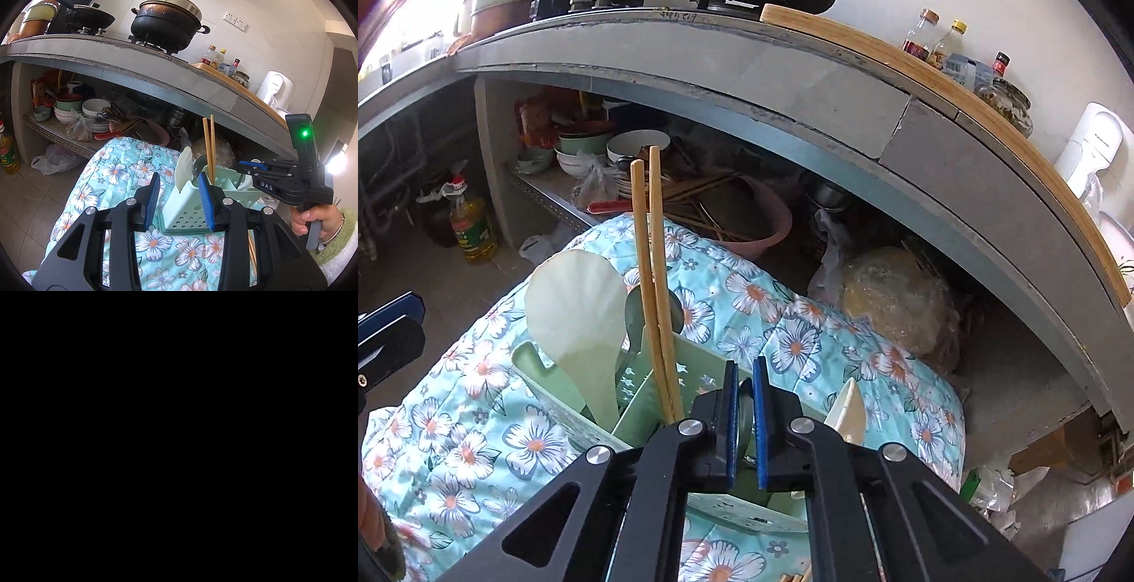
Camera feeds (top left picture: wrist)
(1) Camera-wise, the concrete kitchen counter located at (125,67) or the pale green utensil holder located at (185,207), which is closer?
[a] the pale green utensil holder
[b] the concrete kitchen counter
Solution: a
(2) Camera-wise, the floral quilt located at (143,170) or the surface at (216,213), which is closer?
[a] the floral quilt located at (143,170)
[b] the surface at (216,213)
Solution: b
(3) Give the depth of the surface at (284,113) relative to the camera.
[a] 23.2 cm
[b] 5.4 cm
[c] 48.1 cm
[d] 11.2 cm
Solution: c
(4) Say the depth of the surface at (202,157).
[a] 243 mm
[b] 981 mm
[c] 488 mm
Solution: a
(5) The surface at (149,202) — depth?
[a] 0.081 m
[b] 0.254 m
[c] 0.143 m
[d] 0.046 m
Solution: a
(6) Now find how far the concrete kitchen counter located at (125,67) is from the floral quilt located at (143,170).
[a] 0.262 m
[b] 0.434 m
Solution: a
